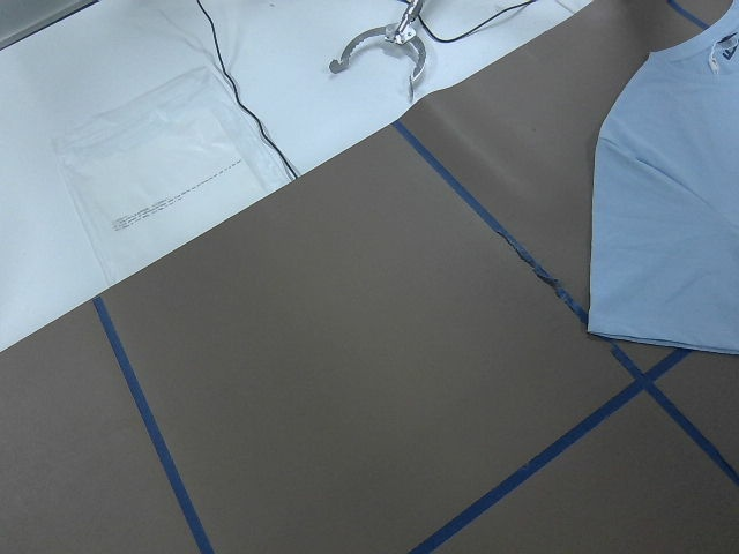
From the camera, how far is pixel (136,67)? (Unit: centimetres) 91.3 cm
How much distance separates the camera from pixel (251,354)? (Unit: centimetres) 53.8 cm
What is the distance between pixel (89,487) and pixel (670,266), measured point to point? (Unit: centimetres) 59.5 cm
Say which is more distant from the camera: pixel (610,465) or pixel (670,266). pixel (670,266)
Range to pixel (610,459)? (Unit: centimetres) 45.9 cm
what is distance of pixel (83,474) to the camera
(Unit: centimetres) 49.9 cm
